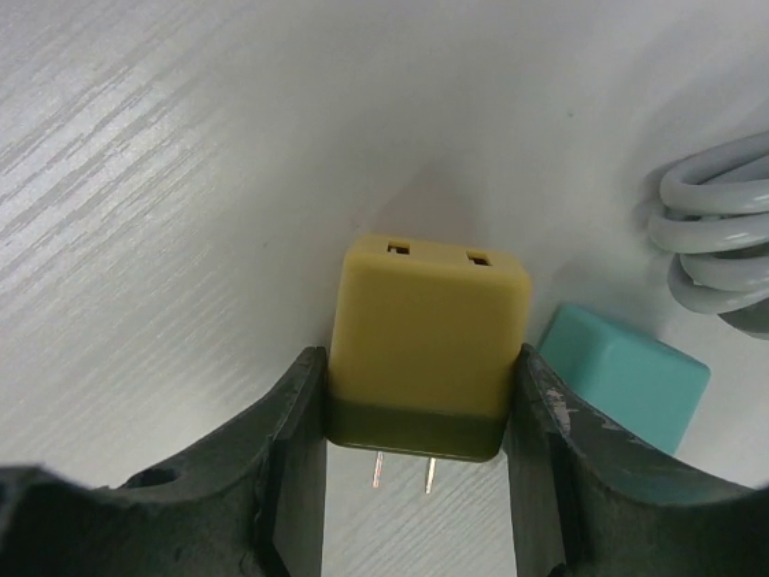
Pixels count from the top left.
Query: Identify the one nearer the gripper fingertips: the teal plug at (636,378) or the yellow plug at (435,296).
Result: yellow plug
